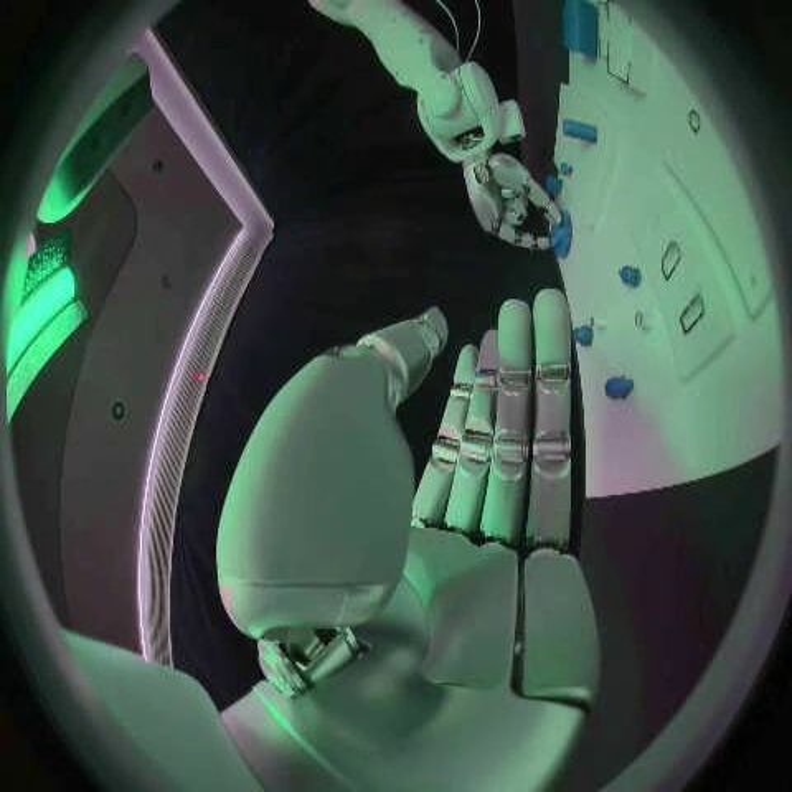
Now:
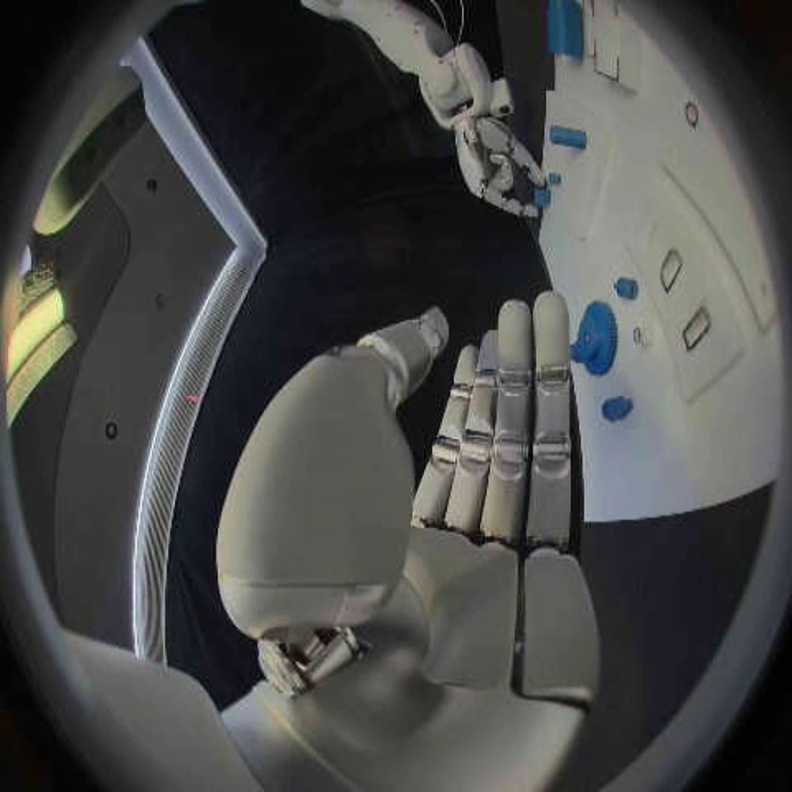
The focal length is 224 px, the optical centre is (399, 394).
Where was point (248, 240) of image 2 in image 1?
[255, 220]
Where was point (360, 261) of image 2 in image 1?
[368, 243]
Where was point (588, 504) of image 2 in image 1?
[590, 481]
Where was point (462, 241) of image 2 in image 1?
[471, 226]
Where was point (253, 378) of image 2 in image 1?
[259, 358]
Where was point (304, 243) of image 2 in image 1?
[311, 224]
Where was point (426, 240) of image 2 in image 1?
[435, 223]
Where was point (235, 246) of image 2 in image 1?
[241, 226]
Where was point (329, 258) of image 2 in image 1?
[336, 239]
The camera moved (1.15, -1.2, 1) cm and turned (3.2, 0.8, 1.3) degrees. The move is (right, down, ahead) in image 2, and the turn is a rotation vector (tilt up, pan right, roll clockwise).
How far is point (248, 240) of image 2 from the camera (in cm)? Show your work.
Same point in image 1: (255, 220)
Lens distortion: too large to triangulate
Estimated depth ≈ 138.4 cm
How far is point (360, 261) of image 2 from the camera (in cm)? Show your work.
Same point in image 1: (368, 243)
Lens distortion: too large to triangulate
Estimated depth ≈ 97.8 cm
